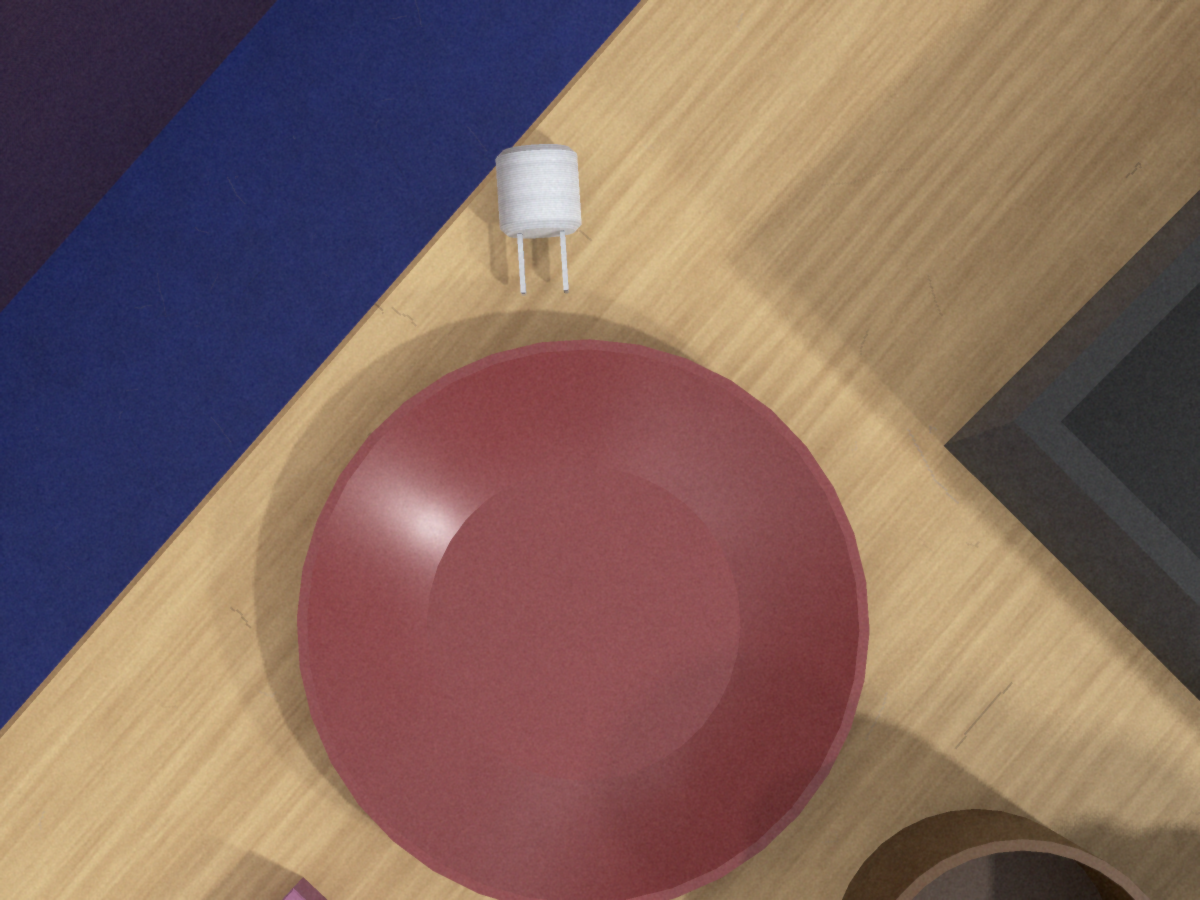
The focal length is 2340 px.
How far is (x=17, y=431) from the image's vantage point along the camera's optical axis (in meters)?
1.566

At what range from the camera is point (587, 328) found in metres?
0.708

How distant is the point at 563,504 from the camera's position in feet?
2.301

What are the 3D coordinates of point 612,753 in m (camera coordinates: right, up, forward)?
(0.004, -0.091, 0.698)

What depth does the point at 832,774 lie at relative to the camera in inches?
27.61

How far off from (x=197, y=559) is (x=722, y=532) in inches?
6.23

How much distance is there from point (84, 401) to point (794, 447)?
97.3cm

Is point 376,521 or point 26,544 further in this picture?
point 26,544

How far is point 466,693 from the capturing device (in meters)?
0.698

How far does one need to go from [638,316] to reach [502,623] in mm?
101

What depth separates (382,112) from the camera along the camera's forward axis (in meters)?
1.576

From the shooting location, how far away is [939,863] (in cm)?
62.3

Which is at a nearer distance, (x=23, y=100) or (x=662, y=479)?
(x=662, y=479)

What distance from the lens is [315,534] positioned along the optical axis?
2.231ft

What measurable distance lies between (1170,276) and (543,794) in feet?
0.792

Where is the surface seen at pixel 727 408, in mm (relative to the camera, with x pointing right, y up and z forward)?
(37, 12, 685)

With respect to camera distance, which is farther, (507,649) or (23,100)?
(23,100)
